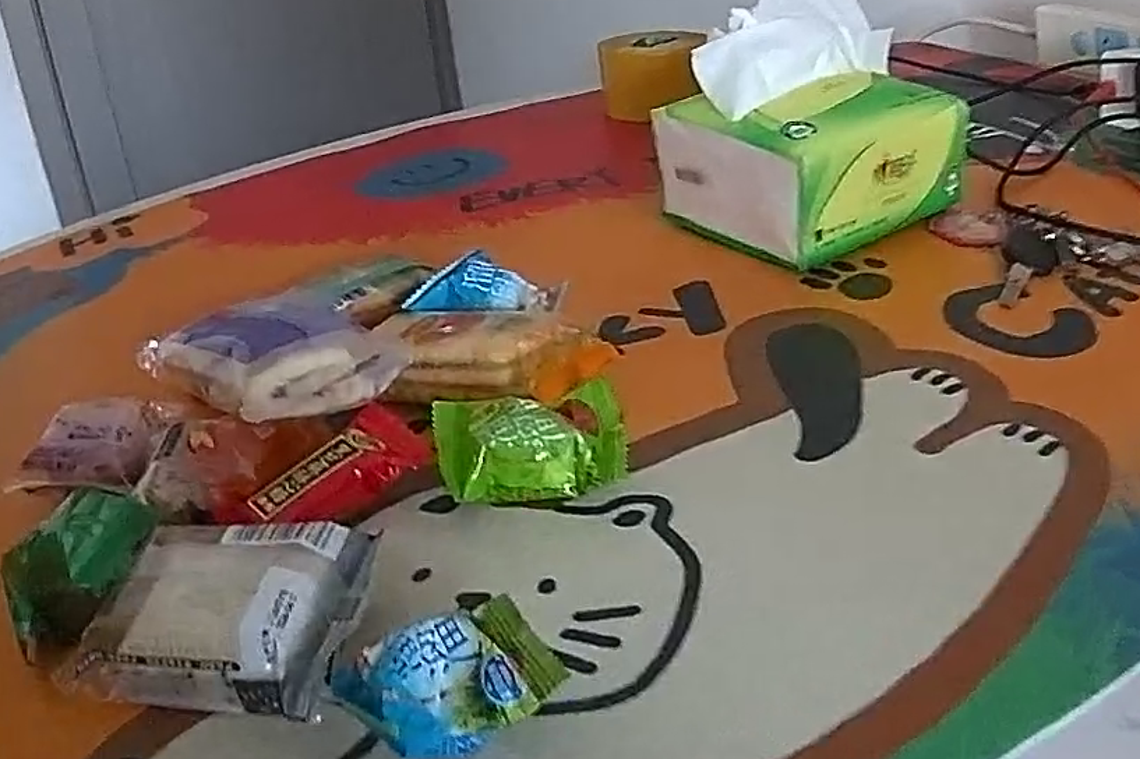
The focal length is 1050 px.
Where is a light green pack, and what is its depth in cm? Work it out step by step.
Location: (525, 444)
Endpoints: (437, 462), (625, 433)
Span in the image = √((625 - 437)² + (462 - 433)²) = 190 px
Actual span ≈ 5.9 cm
Depth = focal length · actual span / span in the image = 1050 · 5.9 / 190 = 32.6 cm
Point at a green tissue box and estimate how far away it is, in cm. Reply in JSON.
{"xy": [818, 158], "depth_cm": 40.4}
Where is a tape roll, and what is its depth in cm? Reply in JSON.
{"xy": [643, 67], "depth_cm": 63.3}
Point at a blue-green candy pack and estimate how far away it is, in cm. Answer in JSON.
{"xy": [448, 674], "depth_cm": 24.0}
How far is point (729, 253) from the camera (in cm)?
46.1
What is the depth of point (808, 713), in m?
0.24
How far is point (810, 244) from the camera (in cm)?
42.5
